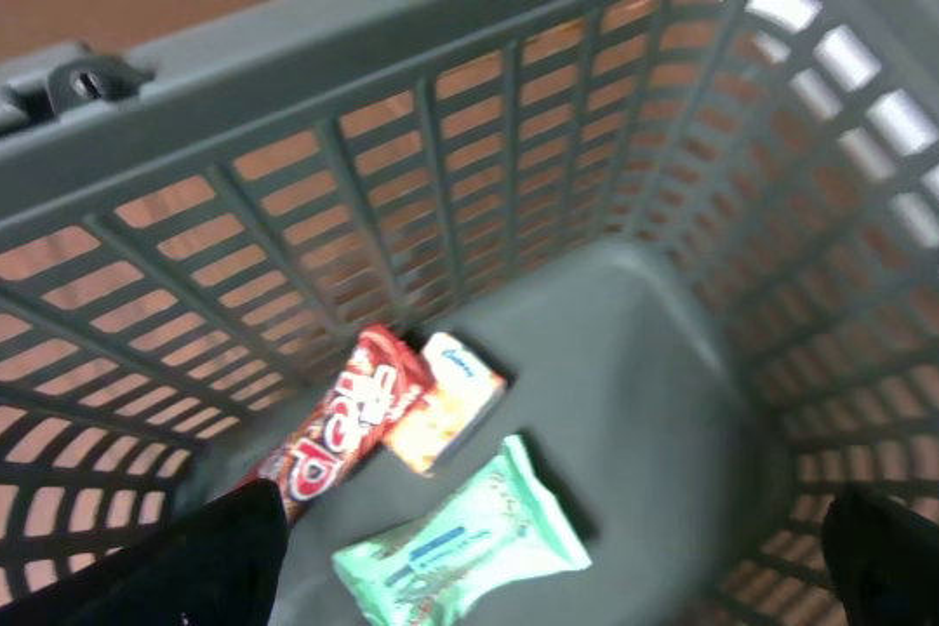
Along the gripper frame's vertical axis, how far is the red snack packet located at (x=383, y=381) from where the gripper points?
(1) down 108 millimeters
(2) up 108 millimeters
(1) down 108 millimeters
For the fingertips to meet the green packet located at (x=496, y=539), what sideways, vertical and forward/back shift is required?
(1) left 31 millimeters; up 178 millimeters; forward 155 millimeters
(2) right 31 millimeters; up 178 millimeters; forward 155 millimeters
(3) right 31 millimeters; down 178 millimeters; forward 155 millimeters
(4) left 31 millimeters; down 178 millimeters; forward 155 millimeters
(4) left 31 millimeters; down 178 millimeters; forward 155 millimeters
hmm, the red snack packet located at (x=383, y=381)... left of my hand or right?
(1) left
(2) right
(1) left
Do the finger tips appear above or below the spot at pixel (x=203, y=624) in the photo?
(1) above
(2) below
(1) above
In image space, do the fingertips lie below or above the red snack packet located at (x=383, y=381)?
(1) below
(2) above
(1) below
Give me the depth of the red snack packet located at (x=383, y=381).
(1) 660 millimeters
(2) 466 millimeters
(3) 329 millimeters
(3) 329 millimeters
